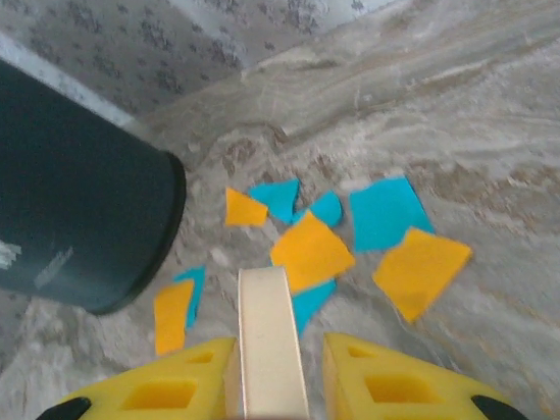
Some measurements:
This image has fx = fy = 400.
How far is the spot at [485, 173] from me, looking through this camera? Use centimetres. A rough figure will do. roughly 26 centimetres
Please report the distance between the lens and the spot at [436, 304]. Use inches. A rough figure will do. roughly 10 inches
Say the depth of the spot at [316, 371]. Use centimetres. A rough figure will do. roughly 28 centimetres
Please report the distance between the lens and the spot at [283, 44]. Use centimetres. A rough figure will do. roughly 46 centimetres
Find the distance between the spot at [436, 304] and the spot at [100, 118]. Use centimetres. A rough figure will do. roughly 39 centimetres
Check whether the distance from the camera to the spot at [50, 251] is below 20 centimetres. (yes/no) no
